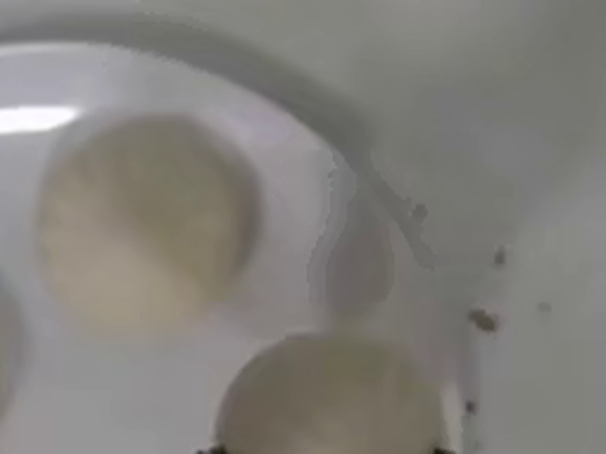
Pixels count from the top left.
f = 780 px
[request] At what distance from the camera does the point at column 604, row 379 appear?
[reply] Roughly 38.9 centimeters.
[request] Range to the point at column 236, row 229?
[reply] The point at column 236, row 229 sits about 33.7 centimeters away.
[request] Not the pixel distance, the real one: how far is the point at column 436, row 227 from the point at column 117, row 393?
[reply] Just about 16.6 centimeters.
